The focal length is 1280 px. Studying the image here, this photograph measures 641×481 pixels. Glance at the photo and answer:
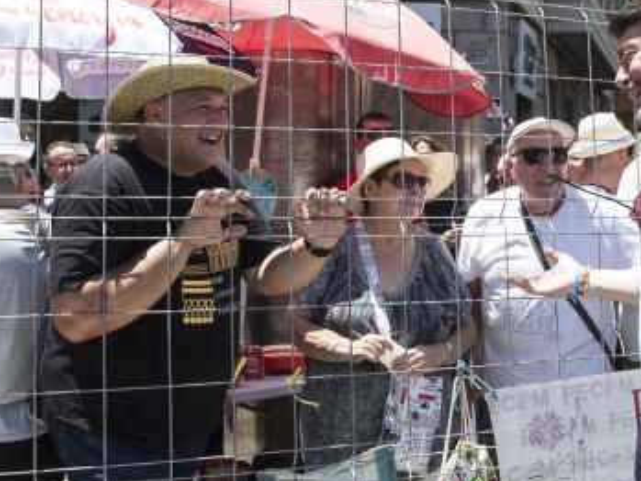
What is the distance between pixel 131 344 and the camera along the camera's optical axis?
341cm

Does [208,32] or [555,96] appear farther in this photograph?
[208,32]

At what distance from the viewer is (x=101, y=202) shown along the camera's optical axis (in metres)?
3.31

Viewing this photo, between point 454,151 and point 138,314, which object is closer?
point 138,314

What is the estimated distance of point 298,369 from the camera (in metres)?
4.47

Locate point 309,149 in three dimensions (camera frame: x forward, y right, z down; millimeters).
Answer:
(4981, -39, -351)

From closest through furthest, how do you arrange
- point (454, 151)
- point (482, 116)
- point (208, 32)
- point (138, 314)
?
point (138, 314), point (454, 151), point (482, 116), point (208, 32)

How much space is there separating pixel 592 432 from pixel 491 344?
0.77 meters

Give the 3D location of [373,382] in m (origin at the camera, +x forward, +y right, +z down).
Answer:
(4.44, 0.19, 0.49)

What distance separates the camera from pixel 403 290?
14.7ft

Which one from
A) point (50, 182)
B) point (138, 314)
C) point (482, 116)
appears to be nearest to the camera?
point (138, 314)

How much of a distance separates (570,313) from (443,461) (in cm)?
70

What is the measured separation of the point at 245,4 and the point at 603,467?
2.28 metres

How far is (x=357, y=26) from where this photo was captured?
14.9ft

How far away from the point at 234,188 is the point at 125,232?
0.38 metres

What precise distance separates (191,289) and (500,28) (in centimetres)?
121

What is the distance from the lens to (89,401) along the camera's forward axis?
11.2 ft

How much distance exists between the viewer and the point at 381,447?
3890 mm

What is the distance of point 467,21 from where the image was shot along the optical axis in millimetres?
4344

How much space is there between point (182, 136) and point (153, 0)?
1.13 meters

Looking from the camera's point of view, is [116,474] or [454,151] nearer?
[116,474]

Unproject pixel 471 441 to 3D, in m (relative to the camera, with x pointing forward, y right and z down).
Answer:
(3.95, 0.47, 0.62)

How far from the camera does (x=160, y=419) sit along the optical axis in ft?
11.3
